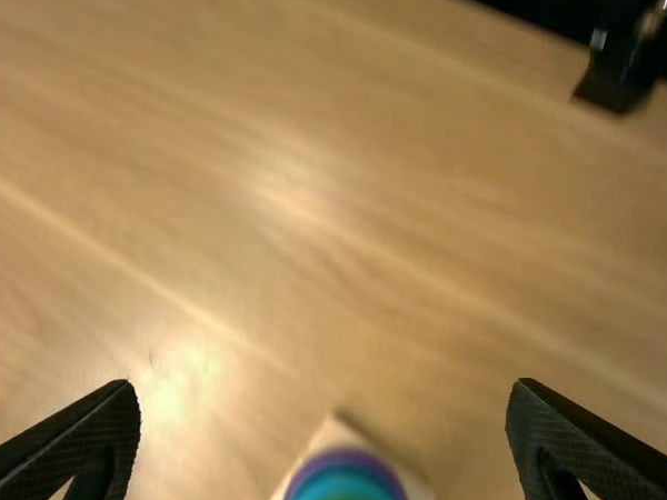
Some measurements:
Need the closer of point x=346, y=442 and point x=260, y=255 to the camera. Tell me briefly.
That would be point x=346, y=442.
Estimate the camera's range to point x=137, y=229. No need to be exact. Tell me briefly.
The depth is 34 cm.
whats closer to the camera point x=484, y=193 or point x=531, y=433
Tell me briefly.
Point x=531, y=433 sits closer.
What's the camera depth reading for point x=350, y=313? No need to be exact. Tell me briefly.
32 cm, roughly.
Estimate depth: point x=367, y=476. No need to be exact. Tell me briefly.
Roughly 24 cm.
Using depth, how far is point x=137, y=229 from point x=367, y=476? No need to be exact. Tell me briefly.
approx 25 cm
